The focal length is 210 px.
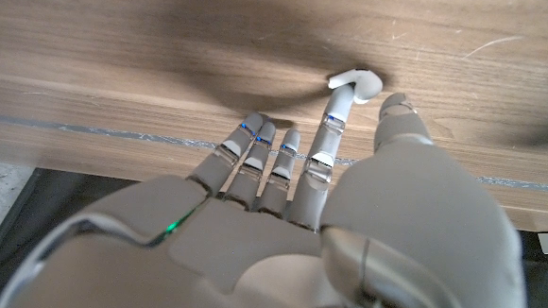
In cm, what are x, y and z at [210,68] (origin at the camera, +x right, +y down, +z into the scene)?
(-3.6, -4.4, 12.1)

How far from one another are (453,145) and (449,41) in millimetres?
92

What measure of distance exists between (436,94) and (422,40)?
0.125 ft

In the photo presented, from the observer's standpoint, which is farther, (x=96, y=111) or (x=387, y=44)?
(x=96, y=111)

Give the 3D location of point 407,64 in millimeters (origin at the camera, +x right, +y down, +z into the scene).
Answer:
(66, -40, 101)

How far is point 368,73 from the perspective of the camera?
10.7cm

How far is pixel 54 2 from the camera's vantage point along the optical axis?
10.1 centimetres

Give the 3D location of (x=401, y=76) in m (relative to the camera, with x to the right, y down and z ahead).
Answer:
(0.066, -0.037, 0.107)

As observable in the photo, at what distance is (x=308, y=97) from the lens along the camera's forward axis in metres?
0.130

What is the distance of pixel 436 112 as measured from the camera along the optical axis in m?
0.125

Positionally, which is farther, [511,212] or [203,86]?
[511,212]

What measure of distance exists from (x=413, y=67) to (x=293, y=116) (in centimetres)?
7.1

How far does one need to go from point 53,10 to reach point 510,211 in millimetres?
437

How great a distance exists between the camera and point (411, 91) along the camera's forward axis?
114 millimetres

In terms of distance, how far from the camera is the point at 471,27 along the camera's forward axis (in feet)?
0.274

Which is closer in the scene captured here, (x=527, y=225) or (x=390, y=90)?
(x=390, y=90)

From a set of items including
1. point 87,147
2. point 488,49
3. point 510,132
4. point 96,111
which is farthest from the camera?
point 87,147

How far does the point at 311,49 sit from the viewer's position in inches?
4.03

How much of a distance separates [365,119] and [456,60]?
5.3 centimetres

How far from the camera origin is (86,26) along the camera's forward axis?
110 millimetres

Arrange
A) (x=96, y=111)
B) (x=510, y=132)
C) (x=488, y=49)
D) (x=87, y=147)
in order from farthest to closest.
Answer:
(x=87, y=147)
(x=96, y=111)
(x=510, y=132)
(x=488, y=49)

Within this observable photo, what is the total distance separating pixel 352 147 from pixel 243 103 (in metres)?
0.094

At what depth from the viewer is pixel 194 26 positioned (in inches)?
4.01
